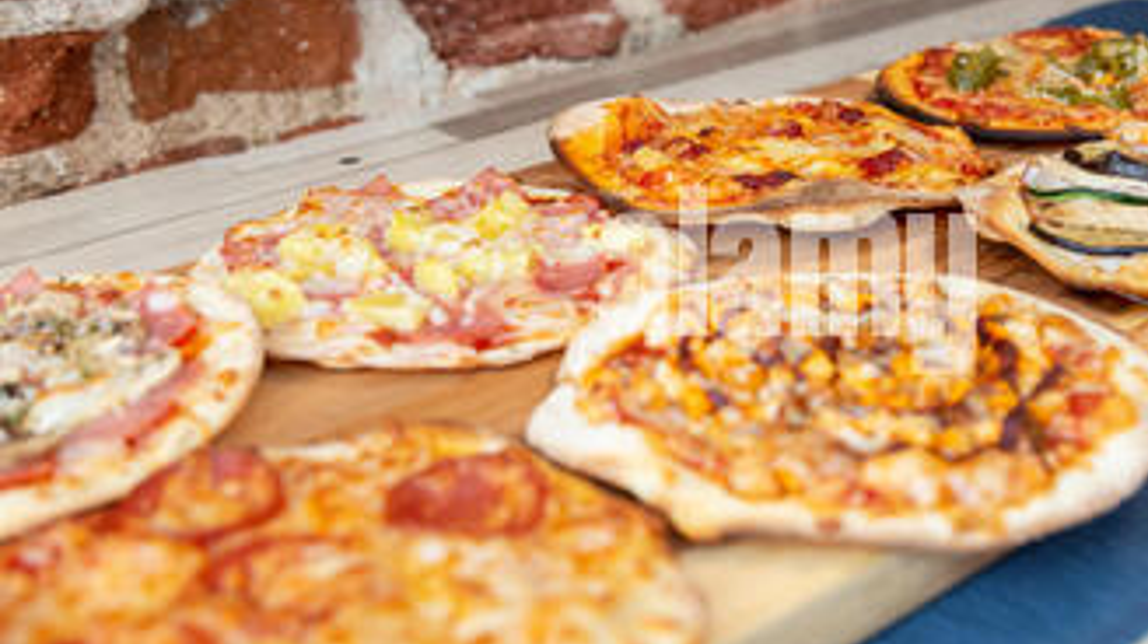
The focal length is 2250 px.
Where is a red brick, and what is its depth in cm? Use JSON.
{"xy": [243, 47], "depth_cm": 96.4}
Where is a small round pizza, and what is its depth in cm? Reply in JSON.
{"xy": [859, 407], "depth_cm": 67.1}
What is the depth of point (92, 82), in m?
0.915
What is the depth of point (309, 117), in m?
1.003
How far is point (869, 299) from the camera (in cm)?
72.9
